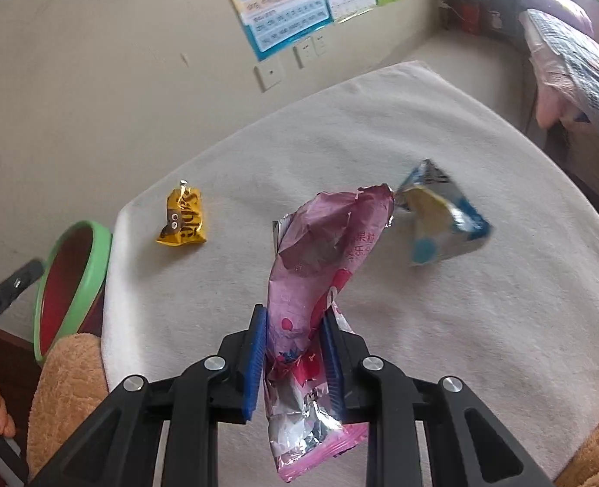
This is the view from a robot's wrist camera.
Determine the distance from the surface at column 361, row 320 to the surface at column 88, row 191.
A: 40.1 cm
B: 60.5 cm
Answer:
B: 60.5 cm
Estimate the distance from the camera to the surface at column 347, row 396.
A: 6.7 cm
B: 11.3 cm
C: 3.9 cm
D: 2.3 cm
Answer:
A: 6.7 cm
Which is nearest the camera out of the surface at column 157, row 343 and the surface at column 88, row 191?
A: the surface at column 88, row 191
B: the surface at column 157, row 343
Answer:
B: the surface at column 157, row 343
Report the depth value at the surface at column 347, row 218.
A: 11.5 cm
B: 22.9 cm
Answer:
A: 11.5 cm
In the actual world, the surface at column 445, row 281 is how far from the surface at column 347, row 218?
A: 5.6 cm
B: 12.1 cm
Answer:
B: 12.1 cm
